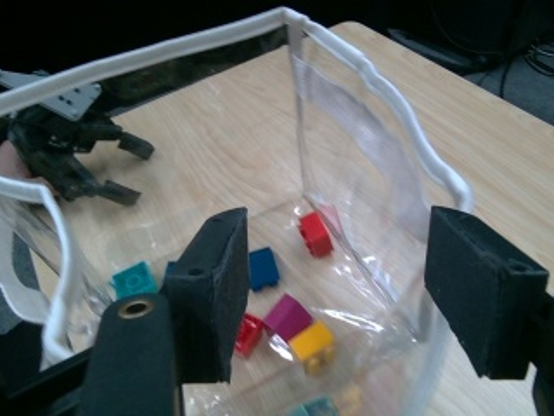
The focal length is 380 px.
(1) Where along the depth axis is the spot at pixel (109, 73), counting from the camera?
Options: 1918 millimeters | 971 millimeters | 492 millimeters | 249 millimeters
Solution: 249 millimeters
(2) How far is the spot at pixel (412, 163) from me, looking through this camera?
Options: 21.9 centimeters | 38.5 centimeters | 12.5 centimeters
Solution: 21.9 centimeters
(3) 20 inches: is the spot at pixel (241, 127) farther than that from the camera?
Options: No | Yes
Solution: No
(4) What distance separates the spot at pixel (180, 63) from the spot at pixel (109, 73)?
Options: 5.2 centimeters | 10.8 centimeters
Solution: 5.2 centimeters
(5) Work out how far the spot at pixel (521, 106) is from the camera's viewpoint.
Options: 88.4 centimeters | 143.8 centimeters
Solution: 143.8 centimeters
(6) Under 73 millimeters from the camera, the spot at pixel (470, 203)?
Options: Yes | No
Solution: No
